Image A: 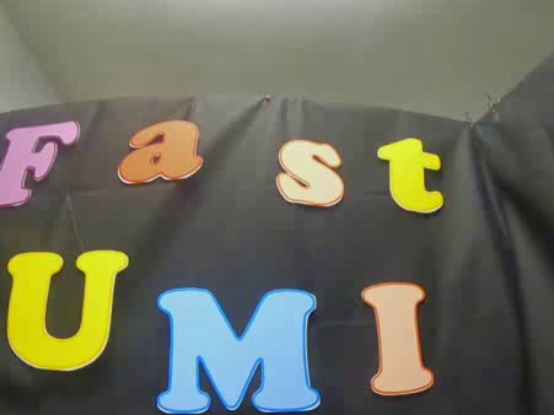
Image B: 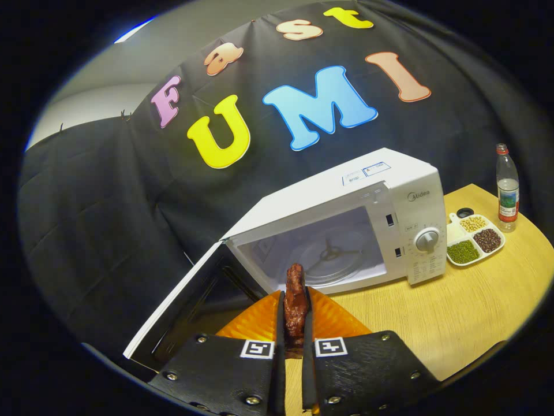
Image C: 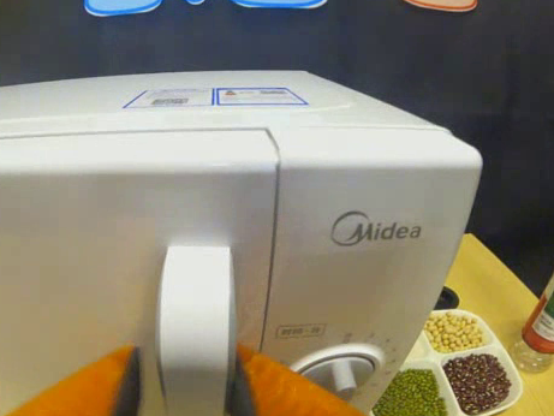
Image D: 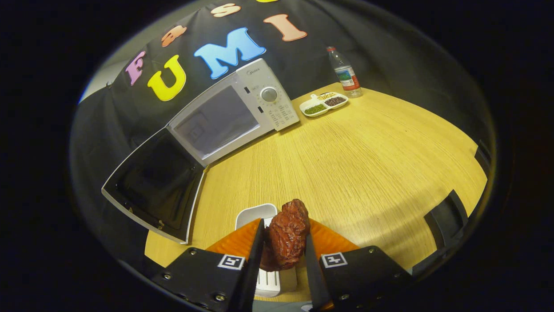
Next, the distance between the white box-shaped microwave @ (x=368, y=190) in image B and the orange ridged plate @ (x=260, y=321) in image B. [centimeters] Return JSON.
{"value_cm": 21.2}
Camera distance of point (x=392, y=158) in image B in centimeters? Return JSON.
{"value_cm": 29.5}
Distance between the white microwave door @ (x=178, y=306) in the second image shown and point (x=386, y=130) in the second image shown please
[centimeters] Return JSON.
{"value_cm": 75.8}
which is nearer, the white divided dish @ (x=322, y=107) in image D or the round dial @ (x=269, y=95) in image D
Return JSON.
{"value": "round dial"}
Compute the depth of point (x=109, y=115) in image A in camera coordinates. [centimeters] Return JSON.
{"value_cm": 112.7}
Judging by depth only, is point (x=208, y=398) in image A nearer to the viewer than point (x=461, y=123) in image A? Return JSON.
{"value": true}
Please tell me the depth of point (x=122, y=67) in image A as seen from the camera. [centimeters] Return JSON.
{"value_cm": 201.2}
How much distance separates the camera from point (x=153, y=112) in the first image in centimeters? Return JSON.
{"value_cm": 114.6}
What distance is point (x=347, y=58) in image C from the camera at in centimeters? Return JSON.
{"value_cm": 53.3}
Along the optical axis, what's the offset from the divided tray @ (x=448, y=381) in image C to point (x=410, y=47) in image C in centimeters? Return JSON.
{"value_cm": 24.2}
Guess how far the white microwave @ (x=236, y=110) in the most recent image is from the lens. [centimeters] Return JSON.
{"value_cm": 38.7}
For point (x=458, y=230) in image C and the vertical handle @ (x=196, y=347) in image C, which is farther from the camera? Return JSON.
{"value": "point (x=458, y=230) in image C"}
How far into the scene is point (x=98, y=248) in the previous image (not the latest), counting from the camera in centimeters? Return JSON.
{"value_cm": 11.1}
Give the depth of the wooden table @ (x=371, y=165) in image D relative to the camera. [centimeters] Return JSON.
{"value_cm": 19.8}
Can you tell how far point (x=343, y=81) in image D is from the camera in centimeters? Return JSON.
{"value_cm": 35.6}
